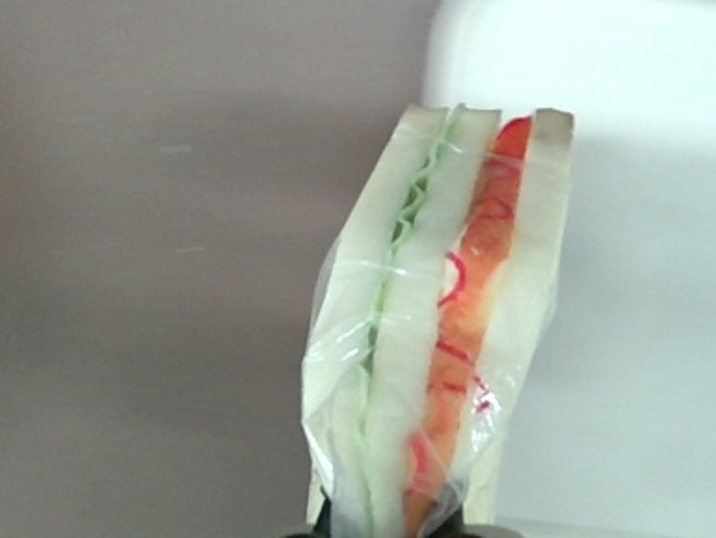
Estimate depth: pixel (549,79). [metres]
Looks like 0.27 m.
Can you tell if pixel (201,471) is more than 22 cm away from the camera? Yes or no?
yes
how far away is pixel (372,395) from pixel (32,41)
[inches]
I get 9 in.
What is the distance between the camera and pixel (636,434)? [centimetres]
About 32 cm from the camera.
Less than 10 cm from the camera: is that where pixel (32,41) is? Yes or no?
no
